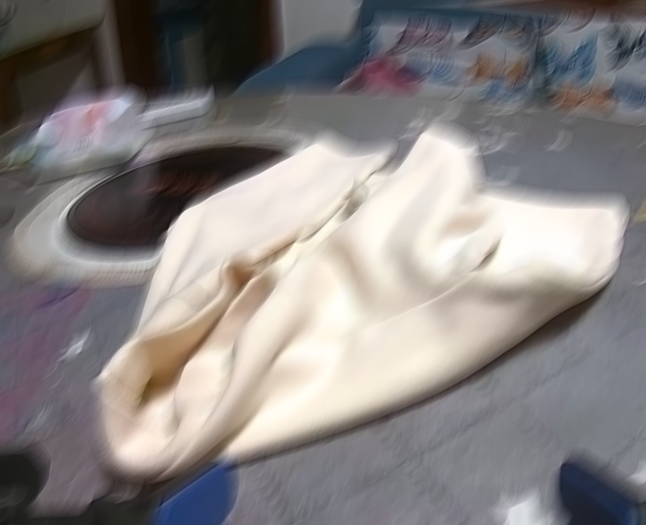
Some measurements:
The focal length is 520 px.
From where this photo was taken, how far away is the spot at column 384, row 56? 171 cm
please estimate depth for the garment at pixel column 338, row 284 27 cm
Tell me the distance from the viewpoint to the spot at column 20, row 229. 44 cm
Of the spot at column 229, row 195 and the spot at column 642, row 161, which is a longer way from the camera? The spot at column 642, row 161
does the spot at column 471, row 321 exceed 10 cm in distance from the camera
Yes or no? Yes
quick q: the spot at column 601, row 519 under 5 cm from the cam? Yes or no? No
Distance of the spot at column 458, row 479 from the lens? 19 cm
